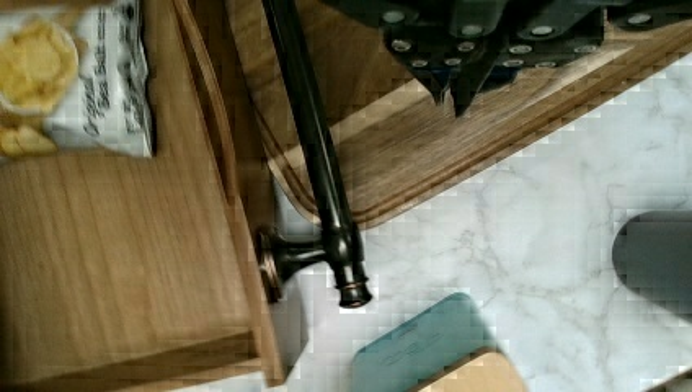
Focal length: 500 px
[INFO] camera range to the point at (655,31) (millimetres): 388
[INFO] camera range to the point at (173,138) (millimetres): 398
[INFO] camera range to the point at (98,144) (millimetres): 373
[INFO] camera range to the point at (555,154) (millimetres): 401
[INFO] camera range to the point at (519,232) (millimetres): 405
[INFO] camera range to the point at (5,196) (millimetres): 407
